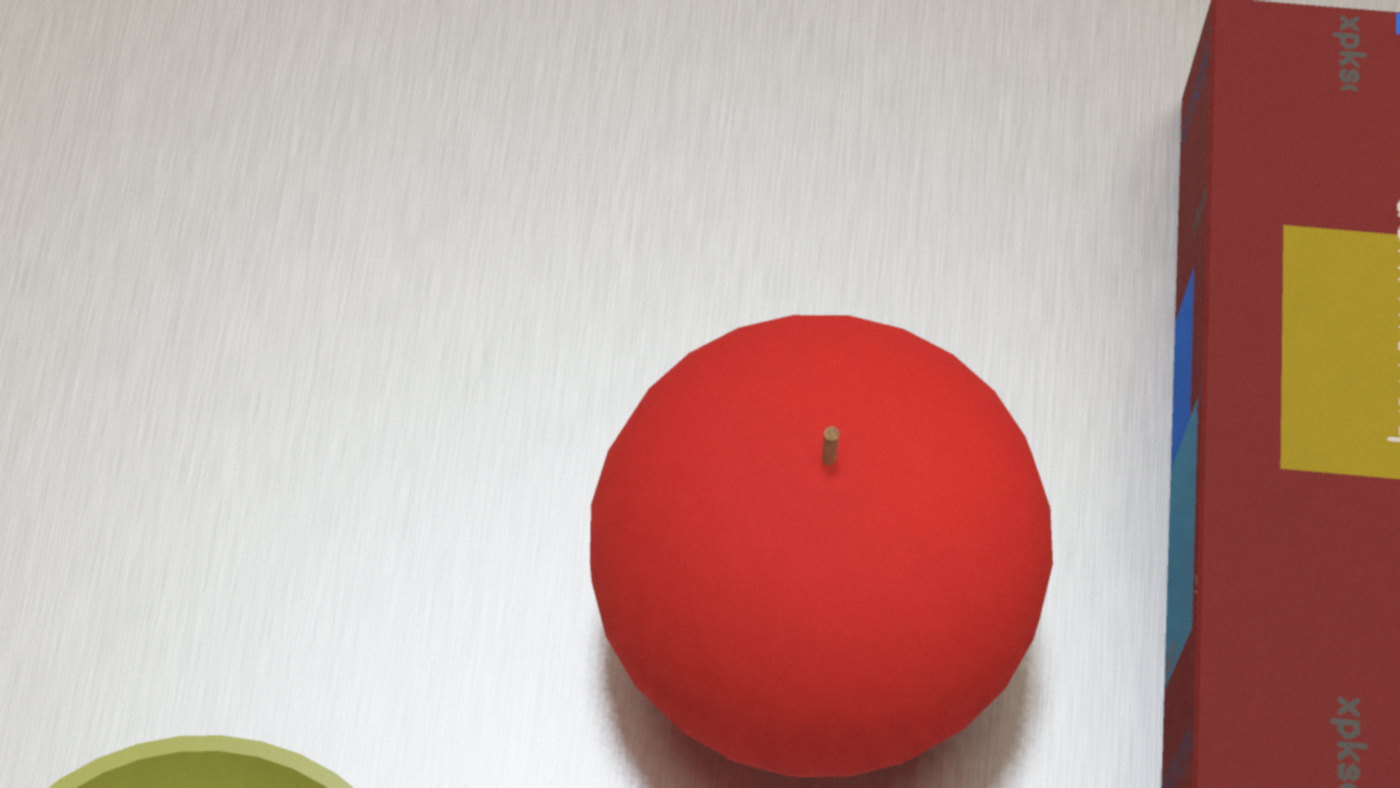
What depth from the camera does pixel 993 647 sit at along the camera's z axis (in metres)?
0.500

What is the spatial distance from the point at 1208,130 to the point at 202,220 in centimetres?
20.2

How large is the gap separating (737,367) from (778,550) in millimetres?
36

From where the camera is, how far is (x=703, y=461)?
1.623 feet

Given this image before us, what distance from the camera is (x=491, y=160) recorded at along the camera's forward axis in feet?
1.975

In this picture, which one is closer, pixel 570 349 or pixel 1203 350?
pixel 1203 350

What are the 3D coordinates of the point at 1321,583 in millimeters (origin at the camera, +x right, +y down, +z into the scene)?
(110, 34, 520)

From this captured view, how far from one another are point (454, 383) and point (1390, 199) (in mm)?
184

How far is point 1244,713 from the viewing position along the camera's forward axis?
50.9cm

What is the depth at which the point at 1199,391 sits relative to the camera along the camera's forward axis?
540 millimetres

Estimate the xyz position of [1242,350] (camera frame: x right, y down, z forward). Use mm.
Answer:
(100, -8, 539)

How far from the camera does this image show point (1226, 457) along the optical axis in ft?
1.738

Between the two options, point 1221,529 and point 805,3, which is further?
point 805,3

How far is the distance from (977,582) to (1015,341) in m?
0.102

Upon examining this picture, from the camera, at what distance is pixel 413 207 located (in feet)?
1.959

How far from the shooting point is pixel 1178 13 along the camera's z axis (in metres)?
0.617

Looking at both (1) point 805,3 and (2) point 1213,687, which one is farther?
(1) point 805,3

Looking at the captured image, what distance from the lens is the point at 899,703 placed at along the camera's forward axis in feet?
1.623

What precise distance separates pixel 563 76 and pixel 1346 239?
0.166m

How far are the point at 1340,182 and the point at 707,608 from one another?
15.5 centimetres

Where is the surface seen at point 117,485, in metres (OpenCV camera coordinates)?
(-0.113, 0.018, 0.571)
